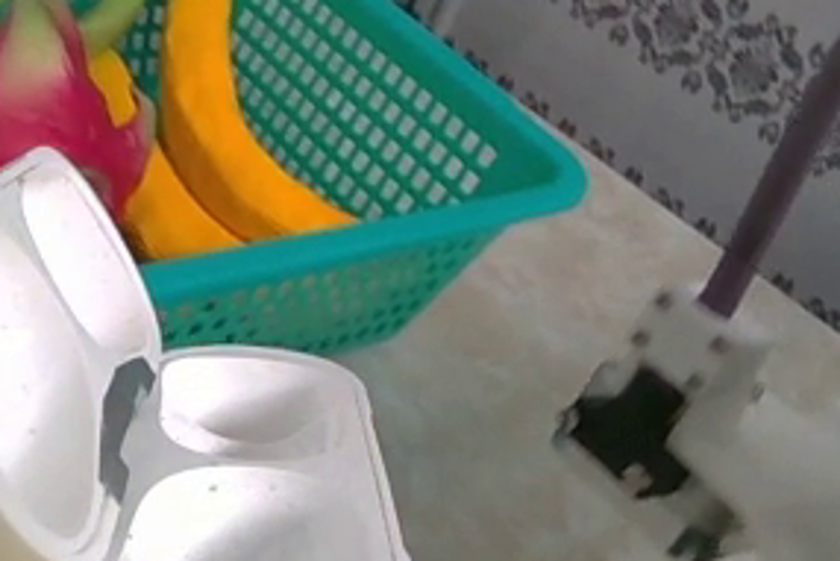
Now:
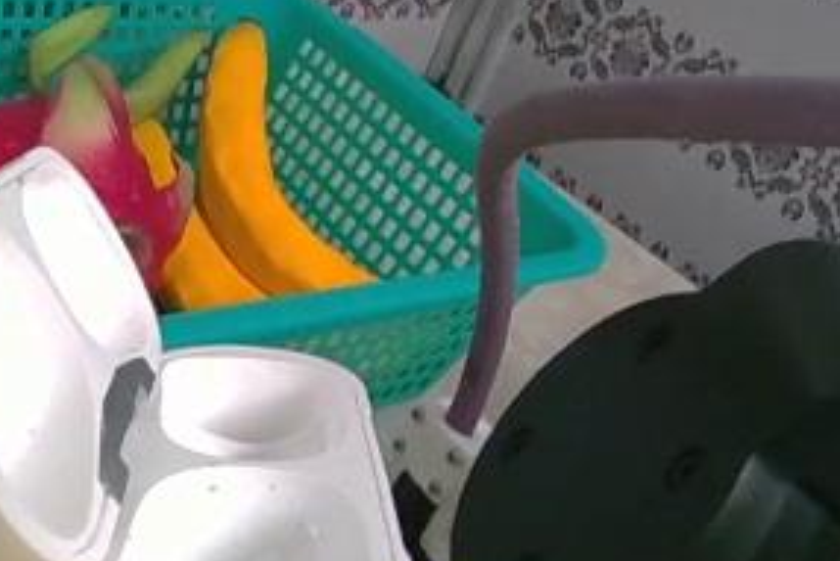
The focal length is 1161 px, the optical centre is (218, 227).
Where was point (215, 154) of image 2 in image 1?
[178, 86]
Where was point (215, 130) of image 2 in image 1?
[177, 61]
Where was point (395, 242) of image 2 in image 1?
[367, 176]
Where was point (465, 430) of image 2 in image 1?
moved
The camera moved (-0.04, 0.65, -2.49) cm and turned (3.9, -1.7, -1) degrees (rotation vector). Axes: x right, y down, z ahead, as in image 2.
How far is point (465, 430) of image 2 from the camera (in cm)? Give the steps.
In image 1: it moved, so can't triangulate
Depth by eye ≈ 24.9 cm
